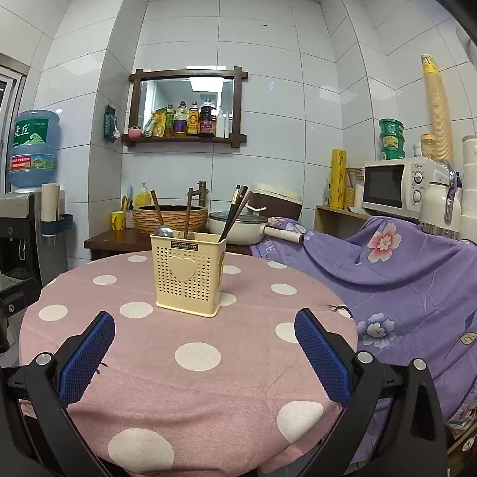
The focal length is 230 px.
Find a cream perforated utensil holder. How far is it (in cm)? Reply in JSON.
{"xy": [188, 267], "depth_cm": 41.9}
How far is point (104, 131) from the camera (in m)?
1.024
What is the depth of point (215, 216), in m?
1.001
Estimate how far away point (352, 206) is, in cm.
106.3
